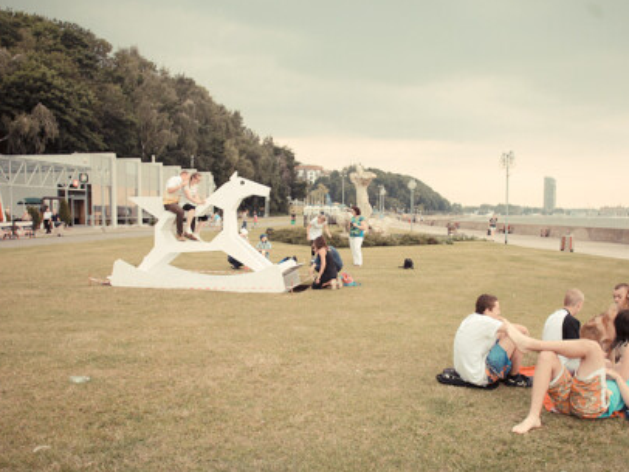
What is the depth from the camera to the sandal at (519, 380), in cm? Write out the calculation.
Edges: (503, 379), (532, 381)
Real span parallel to the image plane ~ 33.1 cm
Span in pixels = sqrt((532 - 503)**2 + (381 - 379)**2) = 29 px
Focal length ~ 500 px
Distance = focal length * real span / span in pixels = 500 * 33.1 / 29 = 570.7 cm
